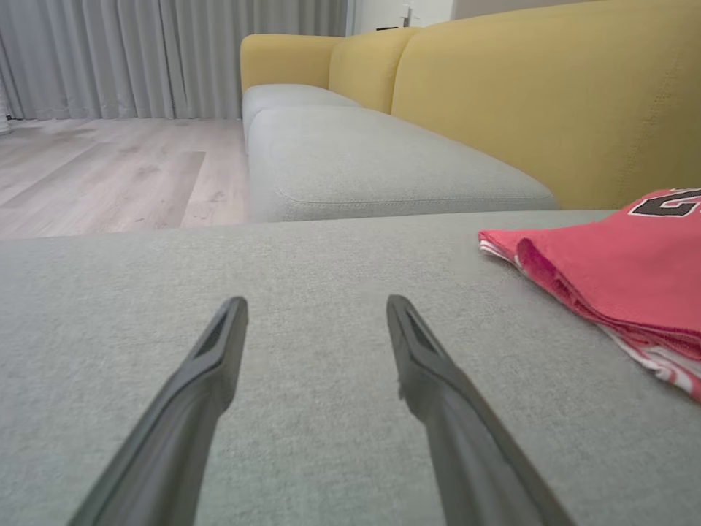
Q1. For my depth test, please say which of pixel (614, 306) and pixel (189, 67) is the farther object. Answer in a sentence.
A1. Pixel (189, 67) is the more distant one.

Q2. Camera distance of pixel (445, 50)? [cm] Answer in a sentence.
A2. Pixel (445, 50) sits about 116.1 centimeters away.

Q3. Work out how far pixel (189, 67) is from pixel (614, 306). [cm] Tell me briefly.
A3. Best guess: 360.6 centimeters.

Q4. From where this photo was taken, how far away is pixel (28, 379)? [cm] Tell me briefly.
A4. Roughly 16.4 centimeters.

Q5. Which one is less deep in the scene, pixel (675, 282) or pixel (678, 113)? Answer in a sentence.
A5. The closer one is pixel (675, 282).

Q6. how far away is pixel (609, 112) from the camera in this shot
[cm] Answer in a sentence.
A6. The camera is 66.0 centimeters from pixel (609, 112).

